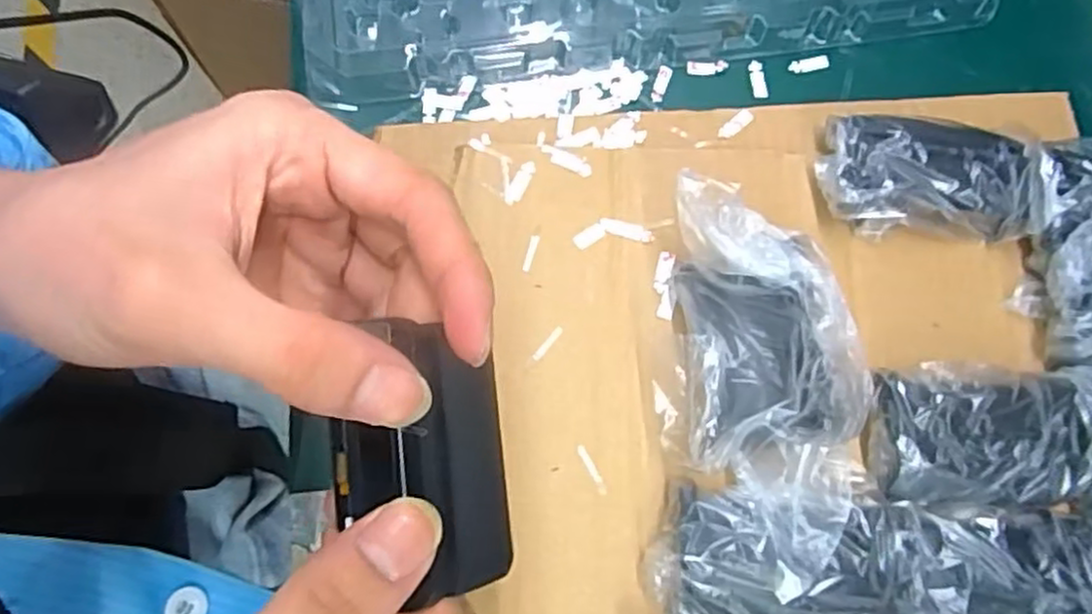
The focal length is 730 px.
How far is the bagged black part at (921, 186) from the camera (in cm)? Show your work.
Edges: (813, 168), (1031, 186)
Real size ≈ 8.6 cm
Size in the image = √((1031 - 813)² + (186 - 168)²) = 219 px
Depth = focal length × real size / size in the image = 730 × 8.6 / 219 = 28.7 cm
